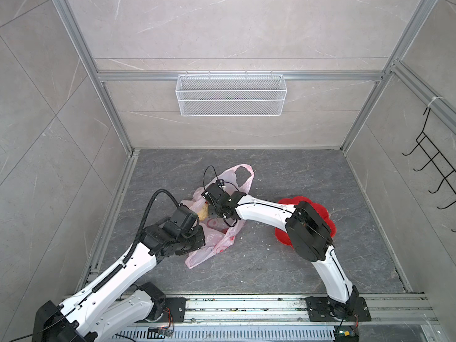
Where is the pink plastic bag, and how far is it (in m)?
(221, 235), 0.826 m
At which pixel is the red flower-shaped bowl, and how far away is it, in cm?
(322, 211), 95.1 cm
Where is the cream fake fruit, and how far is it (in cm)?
(203, 214), 91.6 cm
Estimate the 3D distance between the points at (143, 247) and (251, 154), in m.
0.807
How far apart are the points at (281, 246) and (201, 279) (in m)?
0.327
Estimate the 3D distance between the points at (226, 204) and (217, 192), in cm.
7.0
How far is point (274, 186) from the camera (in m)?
1.080
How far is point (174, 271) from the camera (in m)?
0.834
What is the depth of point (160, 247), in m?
0.519
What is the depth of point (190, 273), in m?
0.829
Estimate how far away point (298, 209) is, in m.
0.575
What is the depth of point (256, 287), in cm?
79.8
